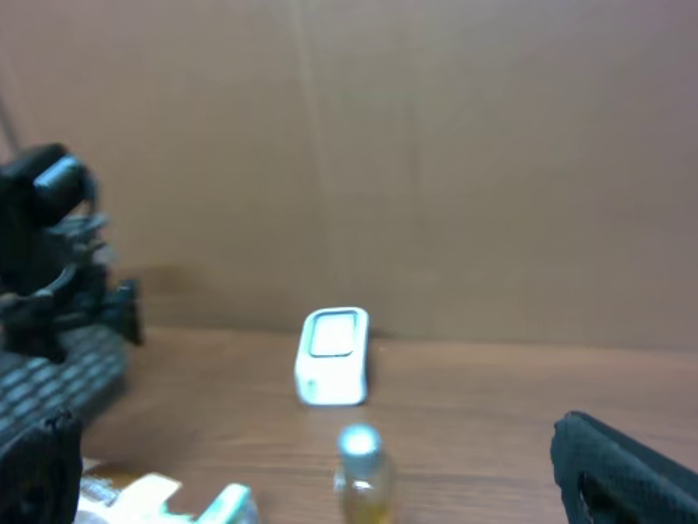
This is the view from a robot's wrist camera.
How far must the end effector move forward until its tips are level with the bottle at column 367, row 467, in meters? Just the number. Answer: 0.178
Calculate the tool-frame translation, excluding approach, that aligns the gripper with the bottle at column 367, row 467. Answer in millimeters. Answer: 27 to the right; 210 down
